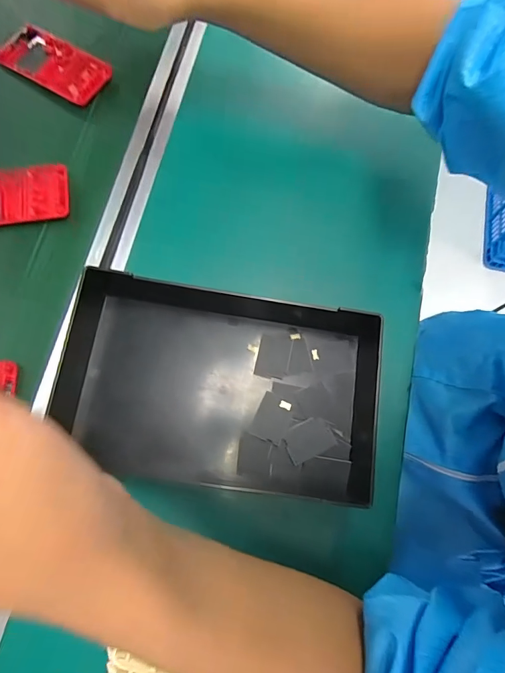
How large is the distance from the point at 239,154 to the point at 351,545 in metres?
0.464

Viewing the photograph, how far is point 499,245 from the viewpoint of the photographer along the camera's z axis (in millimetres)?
1210

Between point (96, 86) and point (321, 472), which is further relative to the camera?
point (96, 86)

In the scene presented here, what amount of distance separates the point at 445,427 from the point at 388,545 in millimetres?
129

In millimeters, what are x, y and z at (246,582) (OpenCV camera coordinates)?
(-3, 130, 192)

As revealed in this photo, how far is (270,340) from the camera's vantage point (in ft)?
1.207

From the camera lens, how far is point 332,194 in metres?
0.510

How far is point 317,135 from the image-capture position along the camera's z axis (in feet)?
1.614

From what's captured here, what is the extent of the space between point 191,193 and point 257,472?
0.362 meters

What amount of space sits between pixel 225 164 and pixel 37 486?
47.6 cm

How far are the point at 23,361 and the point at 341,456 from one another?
656 millimetres

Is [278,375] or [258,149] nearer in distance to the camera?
[278,375]

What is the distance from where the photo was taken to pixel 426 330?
1.591 feet

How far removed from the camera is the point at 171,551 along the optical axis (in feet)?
0.490

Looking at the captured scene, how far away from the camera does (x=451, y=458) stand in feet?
1.177

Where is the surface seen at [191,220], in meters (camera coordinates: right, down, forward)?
(-0.079, -0.147, 0.516)

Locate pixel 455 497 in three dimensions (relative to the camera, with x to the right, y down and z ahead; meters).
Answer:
(0.200, 0.160, 0.365)

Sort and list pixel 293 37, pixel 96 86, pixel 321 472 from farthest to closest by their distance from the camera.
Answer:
pixel 96 86 → pixel 293 37 → pixel 321 472

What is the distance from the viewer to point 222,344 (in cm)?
36.5

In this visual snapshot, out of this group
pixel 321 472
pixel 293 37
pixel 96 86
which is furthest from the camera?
pixel 96 86

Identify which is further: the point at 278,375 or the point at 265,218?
the point at 265,218

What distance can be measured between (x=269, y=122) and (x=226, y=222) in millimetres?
126

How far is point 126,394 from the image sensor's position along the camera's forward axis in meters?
0.349
